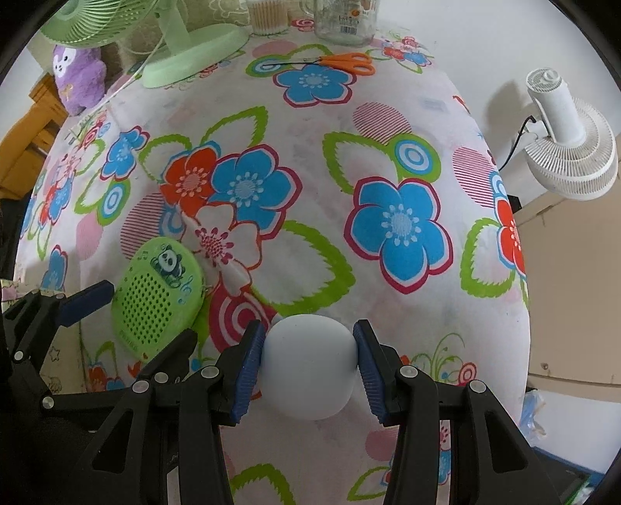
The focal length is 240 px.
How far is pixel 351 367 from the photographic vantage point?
0.103 metres

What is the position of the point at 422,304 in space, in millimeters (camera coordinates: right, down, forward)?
(75, 25, 145)

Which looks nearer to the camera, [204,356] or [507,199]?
[204,356]

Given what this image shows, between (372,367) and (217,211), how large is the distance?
0.143 meters

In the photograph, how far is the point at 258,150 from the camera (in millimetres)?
172

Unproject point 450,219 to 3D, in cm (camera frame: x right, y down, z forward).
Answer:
(10.8, -3.5, 15.7)

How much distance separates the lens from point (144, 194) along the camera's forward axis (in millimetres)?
169

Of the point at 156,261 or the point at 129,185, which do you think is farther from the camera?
the point at 129,185

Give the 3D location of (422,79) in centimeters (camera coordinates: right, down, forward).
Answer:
(13.5, -22.0, 19.4)

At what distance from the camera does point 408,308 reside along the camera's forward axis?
0.476 ft

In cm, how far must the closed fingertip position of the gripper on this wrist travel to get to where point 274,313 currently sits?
2.9

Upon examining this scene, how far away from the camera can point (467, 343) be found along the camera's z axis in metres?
0.138

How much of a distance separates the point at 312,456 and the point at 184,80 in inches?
16.04

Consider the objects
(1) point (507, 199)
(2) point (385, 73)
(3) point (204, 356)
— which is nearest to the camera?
(3) point (204, 356)

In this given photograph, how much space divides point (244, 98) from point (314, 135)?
9.3 cm

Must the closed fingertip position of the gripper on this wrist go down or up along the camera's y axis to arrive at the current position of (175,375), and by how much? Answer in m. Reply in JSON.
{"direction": "down", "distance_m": 0.020}

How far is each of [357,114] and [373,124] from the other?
0.019 m

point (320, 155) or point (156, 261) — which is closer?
point (156, 261)

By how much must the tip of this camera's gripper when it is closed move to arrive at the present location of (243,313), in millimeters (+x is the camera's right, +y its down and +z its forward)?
(-42, -6, 18)

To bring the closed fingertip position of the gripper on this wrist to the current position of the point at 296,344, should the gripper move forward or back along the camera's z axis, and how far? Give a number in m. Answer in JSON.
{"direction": "back", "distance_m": 0.024}

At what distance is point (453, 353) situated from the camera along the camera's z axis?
13.7 centimetres

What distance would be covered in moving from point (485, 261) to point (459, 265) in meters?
0.029

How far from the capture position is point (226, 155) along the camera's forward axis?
0.173 m

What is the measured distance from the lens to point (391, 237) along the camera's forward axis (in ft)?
0.508

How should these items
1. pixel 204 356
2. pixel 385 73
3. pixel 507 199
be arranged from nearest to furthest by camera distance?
pixel 204 356 < pixel 507 199 < pixel 385 73

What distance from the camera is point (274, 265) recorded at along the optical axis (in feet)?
0.501

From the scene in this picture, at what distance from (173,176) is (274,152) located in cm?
9.0
